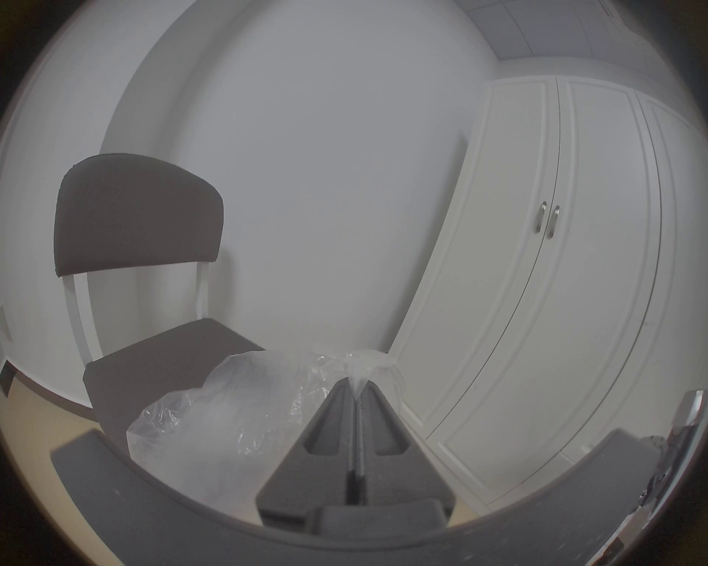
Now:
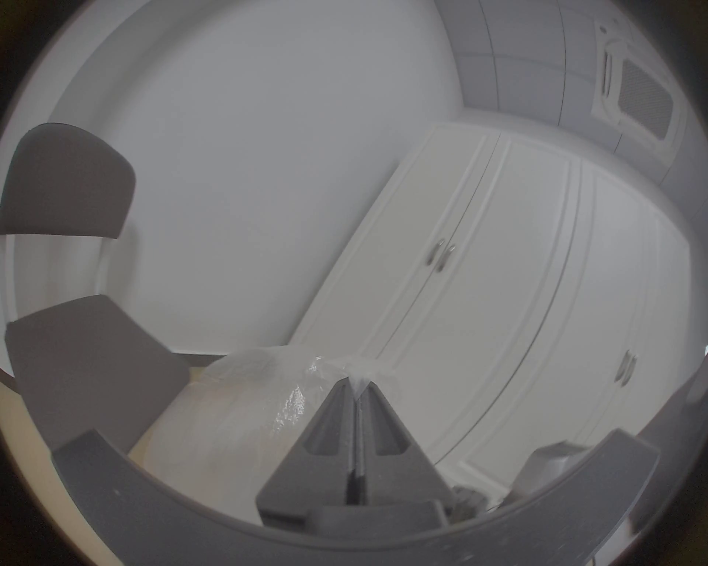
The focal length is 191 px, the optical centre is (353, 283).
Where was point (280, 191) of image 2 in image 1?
[362, 188]
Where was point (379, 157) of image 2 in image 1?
[444, 133]
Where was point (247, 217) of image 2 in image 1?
[337, 220]
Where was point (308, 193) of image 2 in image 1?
[388, 184]
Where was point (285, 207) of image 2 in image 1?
[371, 203]
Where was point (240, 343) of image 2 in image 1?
[343, 346]
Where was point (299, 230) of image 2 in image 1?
[387, 223]
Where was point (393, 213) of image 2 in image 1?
[483, 185]
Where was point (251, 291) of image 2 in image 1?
[350, 293]
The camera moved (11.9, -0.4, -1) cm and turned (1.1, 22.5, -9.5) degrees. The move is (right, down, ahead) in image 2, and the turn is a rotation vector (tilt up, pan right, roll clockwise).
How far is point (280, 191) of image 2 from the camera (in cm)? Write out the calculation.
Same point in image 1: (362, 188)
Lens distortion: too large to triangulate
Depth ≈ 71.4 cm
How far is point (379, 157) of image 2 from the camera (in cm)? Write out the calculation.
Same point in image 1: (444, 133)
Lens distortion: too large to triangulate
Depth ≈ 98.3 cm
